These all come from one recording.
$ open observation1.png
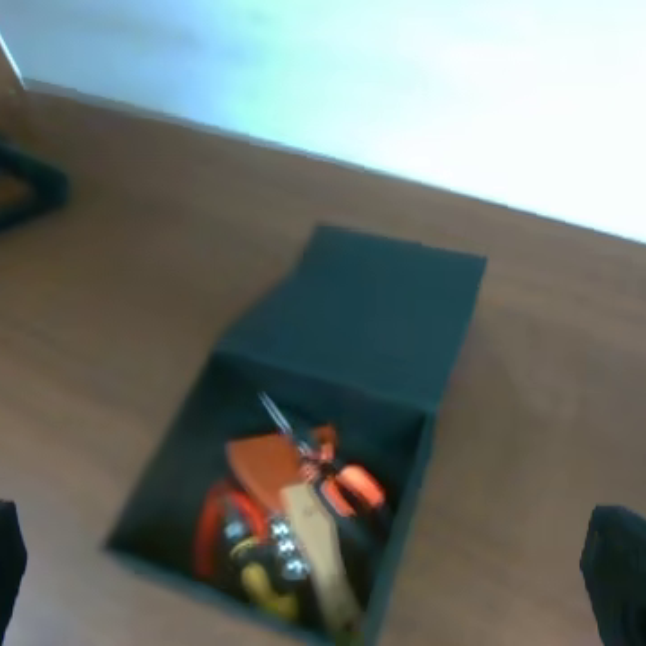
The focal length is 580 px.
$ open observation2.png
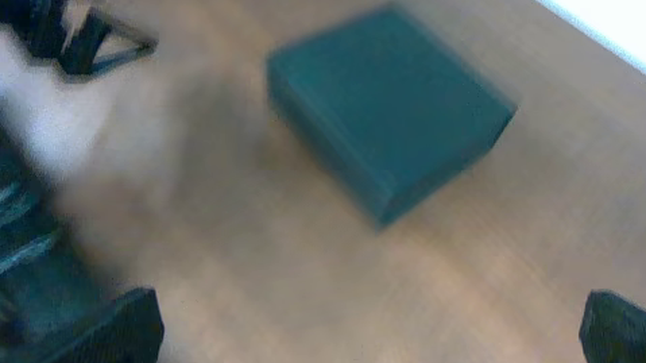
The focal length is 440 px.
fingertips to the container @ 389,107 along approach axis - 13 inches.
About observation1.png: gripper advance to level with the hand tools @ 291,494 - 12 inches.
